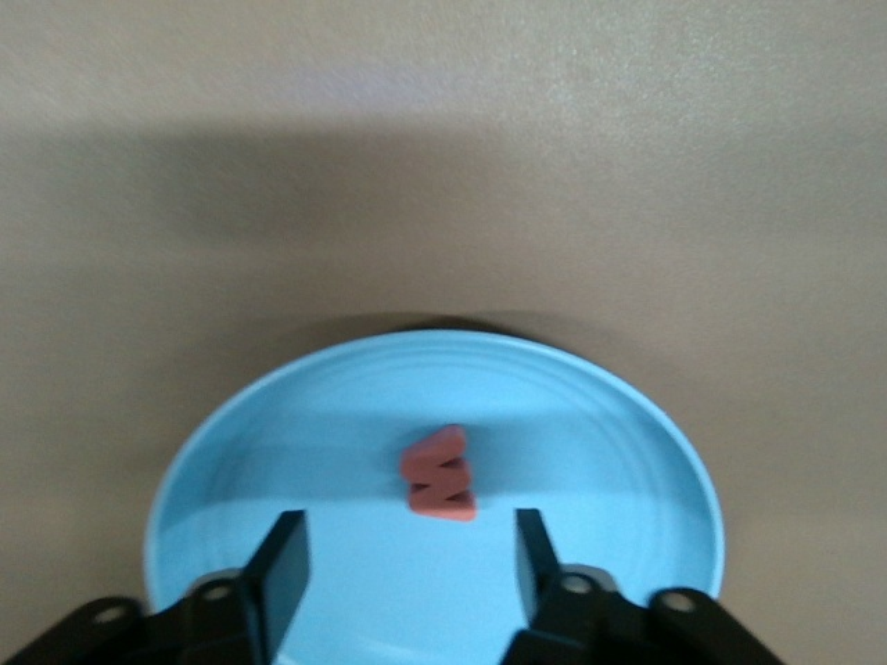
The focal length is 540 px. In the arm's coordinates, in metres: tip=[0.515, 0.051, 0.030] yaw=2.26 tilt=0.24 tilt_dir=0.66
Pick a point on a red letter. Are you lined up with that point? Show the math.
Red letter: pixel (440, 473)
Going straight down, the gripper lands at: (414, 484)
Offset right in the picture: about 0.009 m
Offset up in the picture: about 0.004 m
Picture right, in the arm's axes = (cos(yaw), sin(yaw)) = (cos(2.26), sin(2.26)) = (-0.636, 0.772)
Picture up, in the arm's axes = (-sin(yaw), cos(yaw)) = (-0.772, -0.636)
Move = offset right * picture right + offset up * picture up = 0.009 * (-0.636, 0.772) + 0.004 * (-0.772, -0.636) = (-0.009, 0.004) m
Goal = tip + move = (0.515, 0.051) + (-0.009, 0.004) = (0.506, 0.055) m
Distance to move = sqrt((-0.009)^2 + 0.004^2) = 0.010 m
Lined up (within 0.02 m)? 0.010 < 0.02, so yes
